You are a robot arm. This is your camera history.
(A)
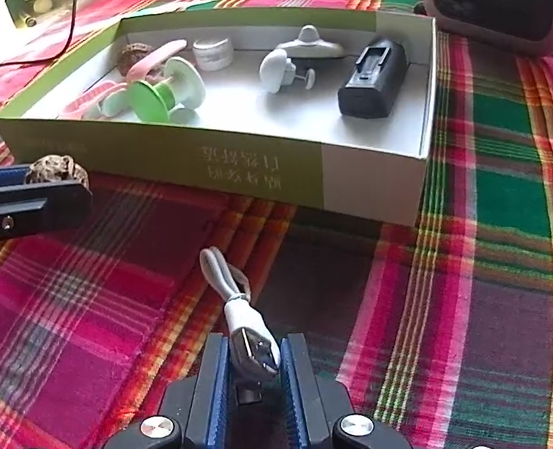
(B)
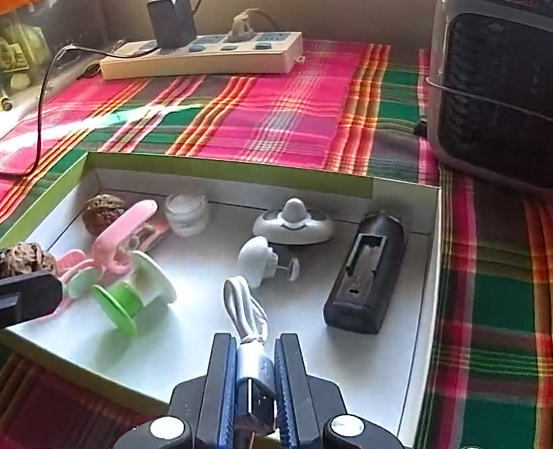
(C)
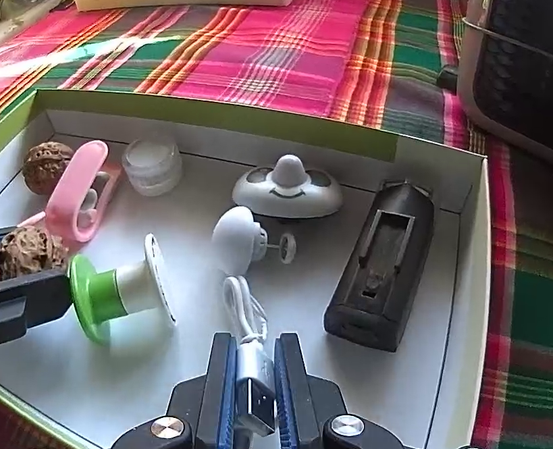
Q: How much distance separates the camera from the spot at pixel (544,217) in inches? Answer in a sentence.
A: Seen from the camera, the spot at pixel (544,217) lies at a depth of 6.9 inches.
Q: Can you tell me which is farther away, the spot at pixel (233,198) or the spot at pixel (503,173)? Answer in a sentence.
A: Ranking the spot at pixel (233,198) and the spot at pixel (503,173) by depth, the farther comes out as the spot at pixel (503,173).
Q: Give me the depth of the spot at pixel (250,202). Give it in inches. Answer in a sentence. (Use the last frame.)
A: The spot at pixel (250,202) sits 6.3 inches from the camera.
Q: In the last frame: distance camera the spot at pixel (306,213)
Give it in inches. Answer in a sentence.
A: Looking through the camera, the spot at pixel (306,213) is about 6.2 inches away.
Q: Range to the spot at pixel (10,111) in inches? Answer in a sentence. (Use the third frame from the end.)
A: The depth of the spot at pixel (10,111) is 8.5 inches.
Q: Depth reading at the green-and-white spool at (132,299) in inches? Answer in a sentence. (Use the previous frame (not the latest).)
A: The green-and-white spool at (132,299) sits 7.4 inches from the camera.
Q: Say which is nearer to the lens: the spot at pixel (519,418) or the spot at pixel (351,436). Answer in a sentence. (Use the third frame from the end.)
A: Comparing the spot at pixel (519,418) with the spot at pixel (351,436), the nearer to the camera is the spot at pixel (351,436).
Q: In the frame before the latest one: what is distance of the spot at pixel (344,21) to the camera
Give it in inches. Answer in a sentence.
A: From the lens, the spot at pixel (344,21) is about 20.2 inches away.
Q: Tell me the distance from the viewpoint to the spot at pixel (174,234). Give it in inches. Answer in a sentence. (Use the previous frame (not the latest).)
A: Seen from the camera, the spot at pixel (174,234) lies at a depth of 9.9 inches.
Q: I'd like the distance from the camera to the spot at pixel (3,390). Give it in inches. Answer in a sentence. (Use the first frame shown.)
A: The spot at pixel (3,390) appears at a camera distance of 5.1 inches.
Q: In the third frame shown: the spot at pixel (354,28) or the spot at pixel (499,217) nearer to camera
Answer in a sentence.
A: Of the spot at pixel (354,28) and the spot at pixel (499,217), the shallower in depth is the spot at pixel (499,217).
